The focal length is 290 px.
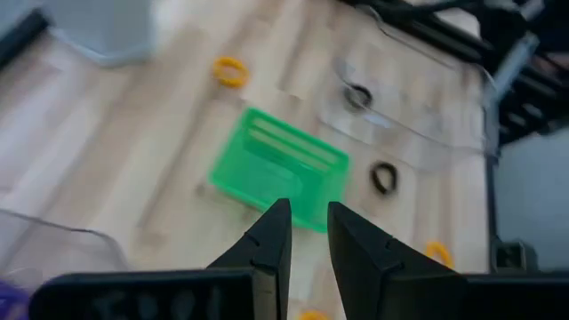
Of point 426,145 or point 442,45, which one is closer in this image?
point 426,145

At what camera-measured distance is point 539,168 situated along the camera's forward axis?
0.653 m

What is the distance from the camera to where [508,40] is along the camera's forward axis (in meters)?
0.568

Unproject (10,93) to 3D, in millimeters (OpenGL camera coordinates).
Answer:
(-334, 83, -344)

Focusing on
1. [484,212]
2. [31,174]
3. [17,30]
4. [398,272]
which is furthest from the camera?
[484,212]

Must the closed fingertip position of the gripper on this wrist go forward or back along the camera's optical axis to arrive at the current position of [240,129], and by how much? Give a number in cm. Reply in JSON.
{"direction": "forward", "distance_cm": 24.9}

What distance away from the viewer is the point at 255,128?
0.387 m

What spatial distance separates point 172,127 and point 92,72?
131mm

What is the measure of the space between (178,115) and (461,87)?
555mm

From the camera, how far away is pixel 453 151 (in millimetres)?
513

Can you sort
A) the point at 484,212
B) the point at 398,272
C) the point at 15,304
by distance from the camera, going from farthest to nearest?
the point at 484,212, the point at 15,304, the point at 398,272

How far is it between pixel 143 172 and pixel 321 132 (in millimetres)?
257

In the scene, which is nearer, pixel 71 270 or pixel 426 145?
pixel 71 270

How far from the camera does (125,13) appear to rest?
1.102 feet

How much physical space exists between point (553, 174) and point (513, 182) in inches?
5.53

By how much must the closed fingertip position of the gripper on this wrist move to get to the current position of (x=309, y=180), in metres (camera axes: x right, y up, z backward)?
(0.022, -0.005, -0.301)

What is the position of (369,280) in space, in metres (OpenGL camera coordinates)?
(0.019, -0.028, -0.067)

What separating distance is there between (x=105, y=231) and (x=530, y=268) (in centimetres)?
54.8

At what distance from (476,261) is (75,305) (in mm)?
528

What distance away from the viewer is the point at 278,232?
0.078 metres

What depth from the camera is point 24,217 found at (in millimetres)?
301

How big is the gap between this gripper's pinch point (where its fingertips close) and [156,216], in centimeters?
28.4

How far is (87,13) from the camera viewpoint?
0.313m

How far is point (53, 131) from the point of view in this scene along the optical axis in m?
0.342

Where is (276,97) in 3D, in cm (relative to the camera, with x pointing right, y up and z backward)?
(-1.7, 10.3, -45.2)

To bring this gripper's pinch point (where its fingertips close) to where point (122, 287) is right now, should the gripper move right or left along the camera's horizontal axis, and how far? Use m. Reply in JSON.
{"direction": "left", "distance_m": 0.031}

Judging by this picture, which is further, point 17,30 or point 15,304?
point 17,30
